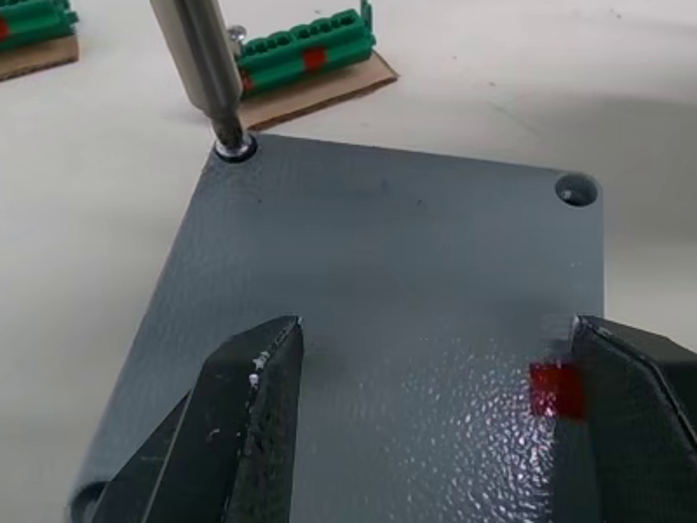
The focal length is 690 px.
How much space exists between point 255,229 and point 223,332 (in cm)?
1.9

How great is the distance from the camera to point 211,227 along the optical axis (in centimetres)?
11.4

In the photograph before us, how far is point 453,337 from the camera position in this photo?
0.101 meters

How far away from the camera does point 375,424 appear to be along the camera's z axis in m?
0.093

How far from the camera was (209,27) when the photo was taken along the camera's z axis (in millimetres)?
102

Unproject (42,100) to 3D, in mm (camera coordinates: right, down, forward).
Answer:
(-95, -50, 218)

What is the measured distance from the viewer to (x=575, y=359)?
97 mm

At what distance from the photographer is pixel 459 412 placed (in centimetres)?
9.4

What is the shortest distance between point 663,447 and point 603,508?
2.2cm

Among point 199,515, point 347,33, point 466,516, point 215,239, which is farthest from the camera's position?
point 347,33

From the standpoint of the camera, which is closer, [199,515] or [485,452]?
[199,515]

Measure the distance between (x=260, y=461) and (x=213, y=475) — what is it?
0.034ft

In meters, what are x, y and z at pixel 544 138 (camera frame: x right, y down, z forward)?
(0.058, -0.036, 0.201)

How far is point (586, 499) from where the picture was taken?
8.7 cm

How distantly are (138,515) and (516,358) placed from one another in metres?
0.057

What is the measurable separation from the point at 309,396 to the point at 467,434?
0.023 m

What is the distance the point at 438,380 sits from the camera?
9.7 centimetres

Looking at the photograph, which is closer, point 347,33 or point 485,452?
point 485,452

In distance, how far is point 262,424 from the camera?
75 mm

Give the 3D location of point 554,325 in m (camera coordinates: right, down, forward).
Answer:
(0.031, 0.010, 0.102)

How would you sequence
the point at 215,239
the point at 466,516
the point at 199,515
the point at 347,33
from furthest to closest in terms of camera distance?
1. the point at 347,33
2. the point at 215,239
3. the point at 466,516
4. the point at 199,515

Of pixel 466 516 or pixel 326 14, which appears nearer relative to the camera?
pixel 466 516

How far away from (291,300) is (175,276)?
0.019 meters
